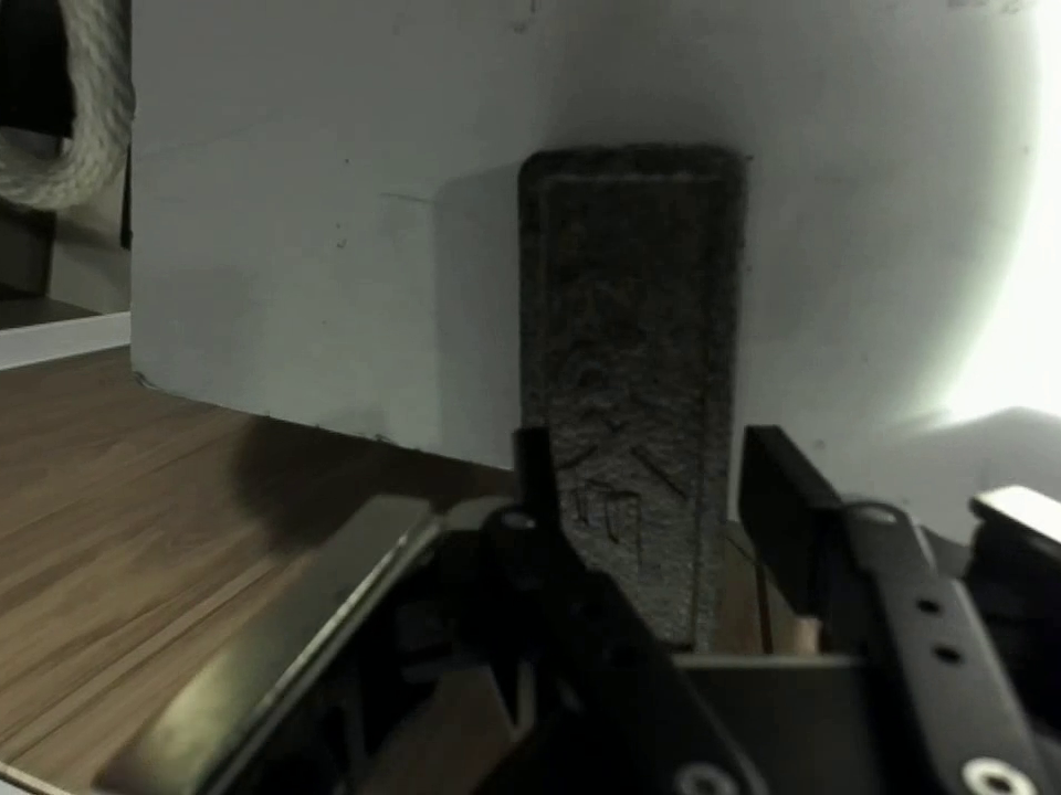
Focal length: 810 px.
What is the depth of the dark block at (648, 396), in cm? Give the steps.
Real size ~ 4.8 cm
Edges: (520, 393), (732, 399)
Size in pixels = sqrt((732 - 520)**2 + (399 - 393)**2) = 212 px
Depth = focal length * real size / size in pixels = 810 * 4.8 / 212 = 18.3 cm
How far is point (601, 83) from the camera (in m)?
0.201
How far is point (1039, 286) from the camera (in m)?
0.185
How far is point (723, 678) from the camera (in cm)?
9.3
